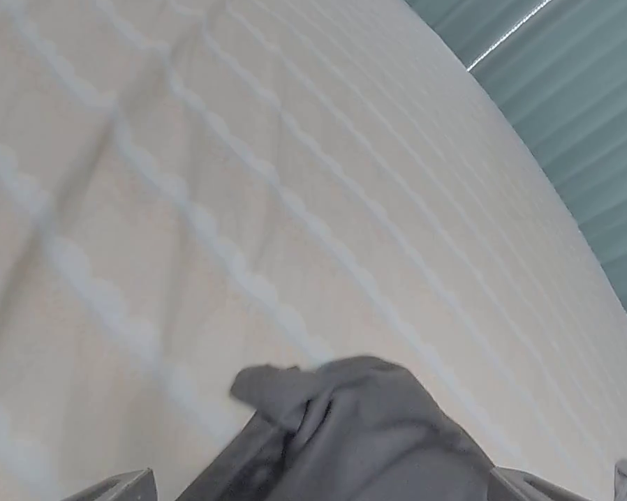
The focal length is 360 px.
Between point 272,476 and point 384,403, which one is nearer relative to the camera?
point 272,476

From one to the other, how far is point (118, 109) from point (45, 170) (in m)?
0.07

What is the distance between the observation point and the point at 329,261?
270 millimetres

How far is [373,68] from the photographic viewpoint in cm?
51.9

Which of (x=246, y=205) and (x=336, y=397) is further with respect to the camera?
(x=246, y=205)

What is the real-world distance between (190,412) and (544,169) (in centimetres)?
157.5

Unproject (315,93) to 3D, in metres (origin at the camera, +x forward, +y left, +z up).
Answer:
(0.381, -0.002, 0.170)

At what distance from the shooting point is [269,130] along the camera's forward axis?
30.4 centimetres

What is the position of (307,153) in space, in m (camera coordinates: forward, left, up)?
(0.319, 0.005, 0.086)

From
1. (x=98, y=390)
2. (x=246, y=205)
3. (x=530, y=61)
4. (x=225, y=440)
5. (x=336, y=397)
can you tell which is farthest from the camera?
(x=530, y=61)

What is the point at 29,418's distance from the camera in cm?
12.1

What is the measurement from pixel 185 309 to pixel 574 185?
1582 millimetres

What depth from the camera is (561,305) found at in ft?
1.83

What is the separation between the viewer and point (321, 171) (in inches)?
12.49

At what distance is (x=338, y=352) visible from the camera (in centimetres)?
23.3

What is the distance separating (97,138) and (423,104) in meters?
0.52

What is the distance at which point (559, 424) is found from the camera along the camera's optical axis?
0.38 m

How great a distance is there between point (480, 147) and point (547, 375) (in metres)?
0.45

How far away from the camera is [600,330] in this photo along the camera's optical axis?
686mm

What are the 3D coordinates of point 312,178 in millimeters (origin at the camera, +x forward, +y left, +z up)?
(305, 1, 61)

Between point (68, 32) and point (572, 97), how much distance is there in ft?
4.97

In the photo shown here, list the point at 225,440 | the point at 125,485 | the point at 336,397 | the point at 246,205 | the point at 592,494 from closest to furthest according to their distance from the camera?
the point at 125,485 → the point at 225,440 → the point at 336,397 → the point at 246,205 → the point at 592,494
